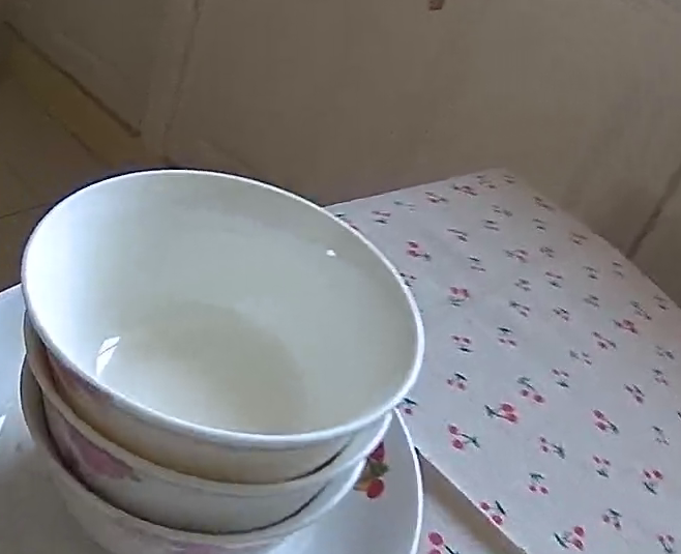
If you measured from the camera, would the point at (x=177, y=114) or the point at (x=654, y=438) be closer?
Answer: Should be the point at (x=654, y=438).
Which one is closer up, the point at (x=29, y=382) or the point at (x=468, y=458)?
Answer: It looks like the point at (x=29, y=382) is nearer.
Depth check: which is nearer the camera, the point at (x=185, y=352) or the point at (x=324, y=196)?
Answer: The point at (x=185, y=352).
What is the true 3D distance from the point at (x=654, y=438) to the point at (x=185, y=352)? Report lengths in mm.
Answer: Straight line: 289 millimetres.
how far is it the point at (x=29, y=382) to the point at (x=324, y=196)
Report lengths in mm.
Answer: Estimated: 898 millimetres.
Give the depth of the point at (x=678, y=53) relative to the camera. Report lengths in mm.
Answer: Somewhere near 695 millimetres.
